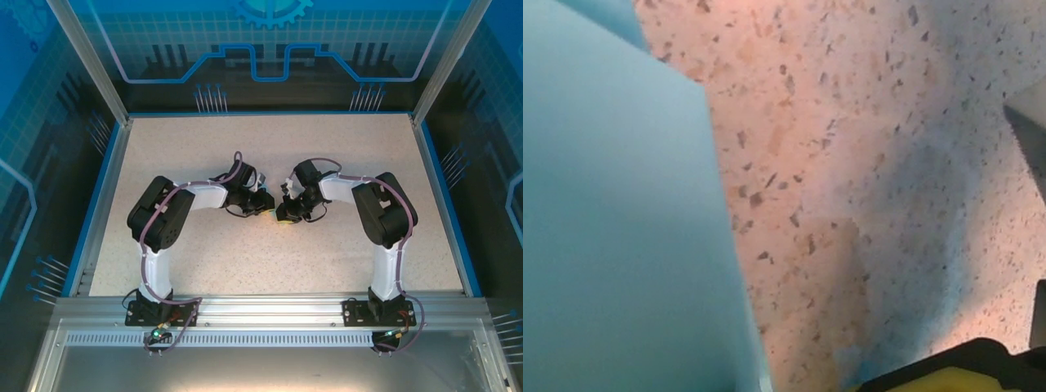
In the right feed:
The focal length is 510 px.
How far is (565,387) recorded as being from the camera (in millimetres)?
65

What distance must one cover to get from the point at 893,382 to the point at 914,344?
0.122 feet

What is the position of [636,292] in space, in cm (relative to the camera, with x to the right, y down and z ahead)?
(-2.1, 1.4, 7.0)

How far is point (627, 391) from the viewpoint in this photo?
72 millimetres

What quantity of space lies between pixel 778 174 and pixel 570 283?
45mm

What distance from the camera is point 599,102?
0.063 meters

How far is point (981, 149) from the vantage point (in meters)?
0.165

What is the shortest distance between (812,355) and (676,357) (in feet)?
0.162

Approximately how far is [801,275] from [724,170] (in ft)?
0.110

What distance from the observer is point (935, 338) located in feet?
0.570

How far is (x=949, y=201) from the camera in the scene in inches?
6.17

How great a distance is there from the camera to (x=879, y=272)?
0.437 feet

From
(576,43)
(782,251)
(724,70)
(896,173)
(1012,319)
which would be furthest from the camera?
(1012,319)

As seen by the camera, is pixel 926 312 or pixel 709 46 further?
pixel 926 312

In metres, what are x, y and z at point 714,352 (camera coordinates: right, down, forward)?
(-0.012, 0.026, 0.083)

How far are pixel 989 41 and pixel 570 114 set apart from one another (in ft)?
0.419

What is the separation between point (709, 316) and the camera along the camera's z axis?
8.0cm

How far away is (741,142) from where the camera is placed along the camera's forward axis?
87mm

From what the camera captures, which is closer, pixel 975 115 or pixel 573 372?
pixel 573 372

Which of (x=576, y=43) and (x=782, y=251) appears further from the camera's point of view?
(x=782, y=251)

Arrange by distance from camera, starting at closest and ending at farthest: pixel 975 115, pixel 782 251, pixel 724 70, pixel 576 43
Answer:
pixel 576 43 → pixel 724 70 → pixel 782 251 → pixel 975 115

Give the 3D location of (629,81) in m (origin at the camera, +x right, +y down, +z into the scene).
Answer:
(-0.020, -0.015, 0.065)
